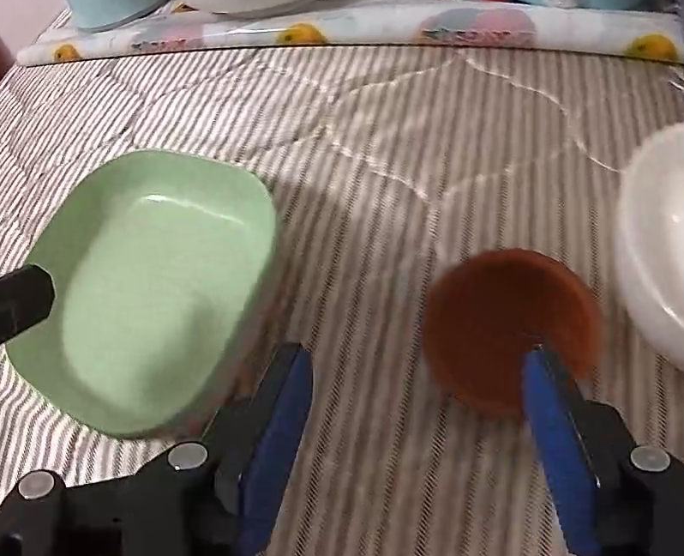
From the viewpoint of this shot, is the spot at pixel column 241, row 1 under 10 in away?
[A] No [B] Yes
A
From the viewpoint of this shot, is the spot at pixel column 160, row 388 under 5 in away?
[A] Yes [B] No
B
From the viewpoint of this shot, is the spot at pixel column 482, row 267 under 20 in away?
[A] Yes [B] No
A
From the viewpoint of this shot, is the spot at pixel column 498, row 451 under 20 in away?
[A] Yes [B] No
A
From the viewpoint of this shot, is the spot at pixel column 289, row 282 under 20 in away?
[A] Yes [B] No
A
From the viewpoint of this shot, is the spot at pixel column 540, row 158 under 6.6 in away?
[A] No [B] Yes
A
